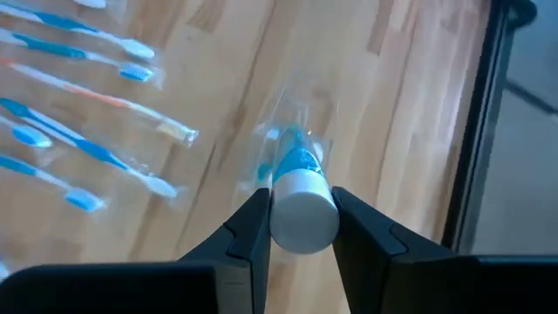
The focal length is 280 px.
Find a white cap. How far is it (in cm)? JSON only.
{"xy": [305, 215], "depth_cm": 8.7}
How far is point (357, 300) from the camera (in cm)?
7.7
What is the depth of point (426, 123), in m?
0.423
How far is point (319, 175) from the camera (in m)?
0.102
